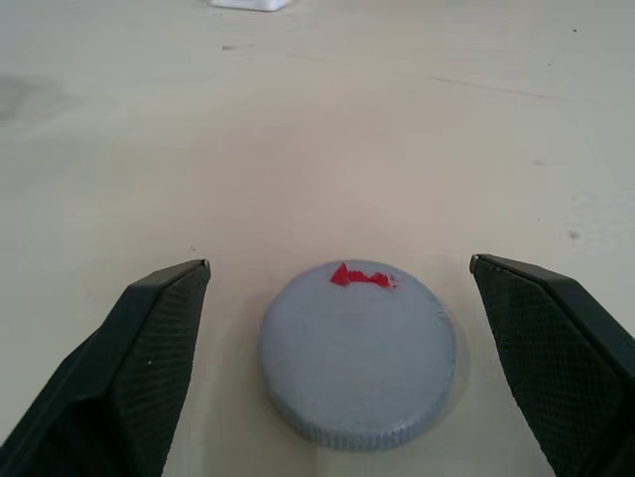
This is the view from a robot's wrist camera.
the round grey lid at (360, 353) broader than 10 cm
No
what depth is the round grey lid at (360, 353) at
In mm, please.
86 mm
